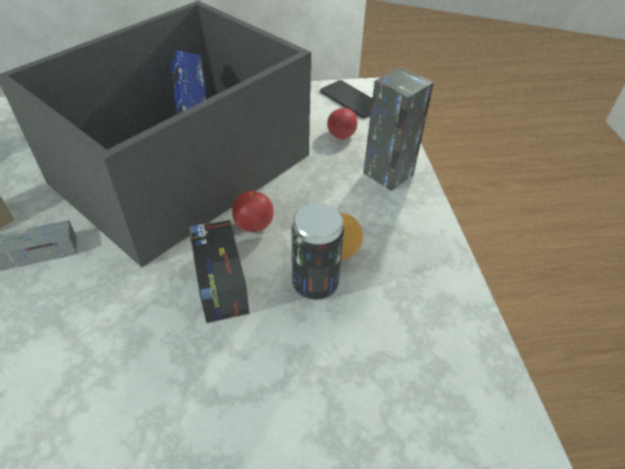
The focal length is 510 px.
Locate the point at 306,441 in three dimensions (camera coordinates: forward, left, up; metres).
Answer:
(0.631, 0.008, -0.257)

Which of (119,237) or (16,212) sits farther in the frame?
(16,212)

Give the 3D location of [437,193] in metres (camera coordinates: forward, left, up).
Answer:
(0.952, -0.233, 0.076)

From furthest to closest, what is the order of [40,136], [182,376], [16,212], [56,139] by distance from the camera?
1. [16,212]
2. [40,136]
3. [56,139]
4. [182,376]

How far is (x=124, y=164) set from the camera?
684 mm

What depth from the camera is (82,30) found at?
4.617 ft

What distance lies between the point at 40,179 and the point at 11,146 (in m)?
0.138

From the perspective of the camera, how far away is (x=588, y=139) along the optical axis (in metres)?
2.143

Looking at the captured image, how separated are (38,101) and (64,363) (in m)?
0.380

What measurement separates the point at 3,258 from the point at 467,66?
232.9 cm

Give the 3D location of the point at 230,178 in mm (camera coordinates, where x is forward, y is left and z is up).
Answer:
(870, 140, 96)

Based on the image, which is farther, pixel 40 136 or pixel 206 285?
pixel 40 136

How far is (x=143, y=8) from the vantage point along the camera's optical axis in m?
1.386

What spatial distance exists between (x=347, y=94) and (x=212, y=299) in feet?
2.151

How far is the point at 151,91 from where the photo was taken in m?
1.007

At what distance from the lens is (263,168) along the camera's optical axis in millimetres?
926

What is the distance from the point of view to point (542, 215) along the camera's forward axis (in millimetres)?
1818

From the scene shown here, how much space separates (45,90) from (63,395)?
1.638 feet

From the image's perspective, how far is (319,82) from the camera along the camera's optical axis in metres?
1.216

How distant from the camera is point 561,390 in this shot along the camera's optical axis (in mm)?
1357

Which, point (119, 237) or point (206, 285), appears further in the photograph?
point (119, 237)

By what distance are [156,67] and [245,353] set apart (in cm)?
60.0

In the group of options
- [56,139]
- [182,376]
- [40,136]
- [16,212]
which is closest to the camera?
[182,376]
